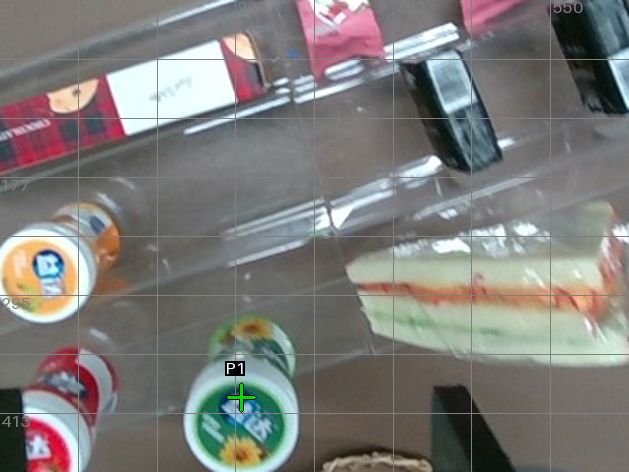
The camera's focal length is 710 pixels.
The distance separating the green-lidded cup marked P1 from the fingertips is 190 millimeters.
